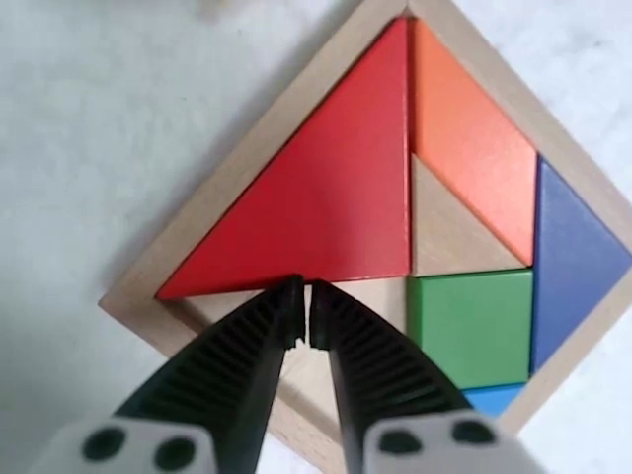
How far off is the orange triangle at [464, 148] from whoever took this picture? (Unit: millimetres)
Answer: Its depth is about 122 mm.
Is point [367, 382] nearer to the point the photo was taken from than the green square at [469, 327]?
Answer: Yes.
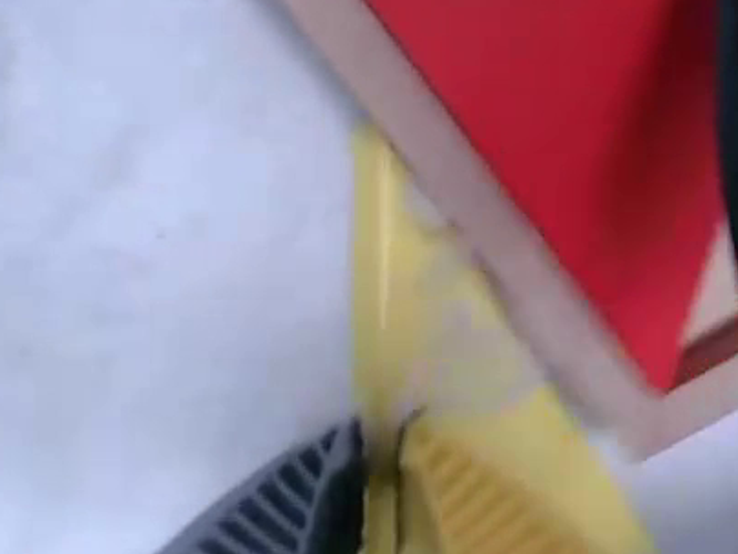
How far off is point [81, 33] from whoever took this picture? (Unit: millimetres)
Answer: Its depth is about 121 mm.
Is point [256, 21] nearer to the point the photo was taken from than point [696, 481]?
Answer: Yes.
